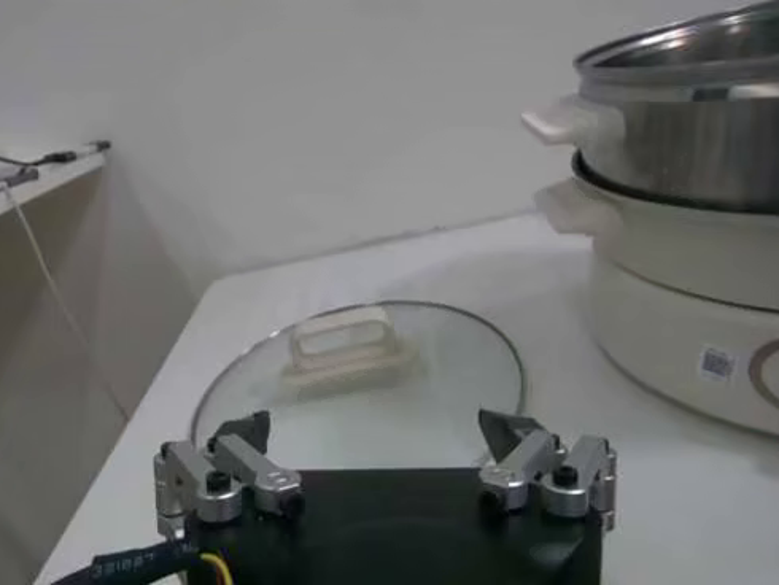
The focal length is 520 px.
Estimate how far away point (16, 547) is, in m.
1.058
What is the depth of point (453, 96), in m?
0.668
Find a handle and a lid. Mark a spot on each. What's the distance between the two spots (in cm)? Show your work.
Handle: pixel (577, 123), depth ≈ 31.0 cm
Lid: pixel (372, 380), depth ≈ 45.7 cm
Offset in the image plane ≈ 21.1 cm
Depth offset = 45.7 − 31.0 = 14.7 cm
Straight-line distance = √(offset in the image plane² + depth offset²) = √(21.1² + 14.7²) = 25.7 cm
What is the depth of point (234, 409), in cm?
46.2
